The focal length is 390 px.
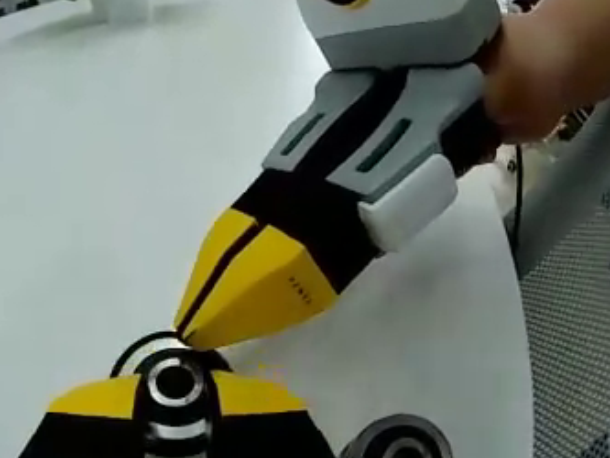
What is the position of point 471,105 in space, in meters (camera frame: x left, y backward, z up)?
(-0.058, -0.117, 0.038)

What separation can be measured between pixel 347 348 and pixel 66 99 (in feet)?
1.152

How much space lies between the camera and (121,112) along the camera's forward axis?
309 mm

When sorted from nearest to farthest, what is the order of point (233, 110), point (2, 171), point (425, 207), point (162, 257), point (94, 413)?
point (94, 413) → point (425, 207) → point (162, 257) → point (2, 171) → point (233, 110)

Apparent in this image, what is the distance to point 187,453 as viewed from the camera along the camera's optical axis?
0.115 metres

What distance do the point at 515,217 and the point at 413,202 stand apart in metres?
0.192

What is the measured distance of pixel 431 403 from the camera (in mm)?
154

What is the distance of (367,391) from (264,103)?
27.9 centimetres

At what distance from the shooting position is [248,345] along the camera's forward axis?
0.532 ft

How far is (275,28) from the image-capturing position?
0.622 m

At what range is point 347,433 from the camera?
13.9 cm

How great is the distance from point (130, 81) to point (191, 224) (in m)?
0.256

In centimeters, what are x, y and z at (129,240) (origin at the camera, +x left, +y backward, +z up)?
(9.4, -19.5, -0.7)

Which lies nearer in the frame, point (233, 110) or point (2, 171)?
point (2, 171)

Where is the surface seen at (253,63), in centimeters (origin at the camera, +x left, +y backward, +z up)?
(5.6, -44.9, 20.5)

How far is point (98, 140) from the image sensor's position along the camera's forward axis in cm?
26.9

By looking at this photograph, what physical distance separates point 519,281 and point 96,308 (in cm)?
26.2

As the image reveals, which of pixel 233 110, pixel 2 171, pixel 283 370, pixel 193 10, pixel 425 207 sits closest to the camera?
pixel 425 207

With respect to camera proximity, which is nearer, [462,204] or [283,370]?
[283,370]

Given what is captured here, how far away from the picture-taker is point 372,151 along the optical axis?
123 millimetres

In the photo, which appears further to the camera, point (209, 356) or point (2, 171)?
point (2, 171)

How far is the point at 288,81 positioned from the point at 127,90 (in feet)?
0.574

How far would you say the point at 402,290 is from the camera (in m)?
0.202
